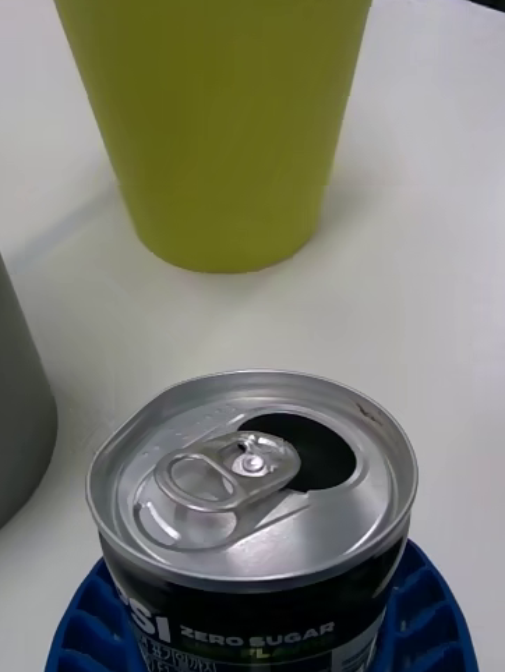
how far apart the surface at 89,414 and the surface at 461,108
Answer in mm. 468
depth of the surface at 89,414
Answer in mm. 346
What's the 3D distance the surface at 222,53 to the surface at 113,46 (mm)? 56
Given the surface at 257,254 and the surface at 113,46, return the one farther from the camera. surface at 257,254
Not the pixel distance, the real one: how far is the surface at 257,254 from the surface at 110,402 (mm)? 148
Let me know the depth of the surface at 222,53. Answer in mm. 273
